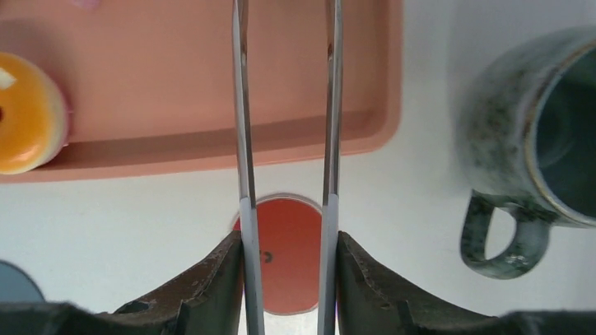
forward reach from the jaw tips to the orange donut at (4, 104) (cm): 8.3
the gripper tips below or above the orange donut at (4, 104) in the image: below
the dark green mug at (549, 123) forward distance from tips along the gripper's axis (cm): 8.7
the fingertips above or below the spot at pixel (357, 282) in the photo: above
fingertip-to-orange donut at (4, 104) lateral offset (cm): 16.0 left
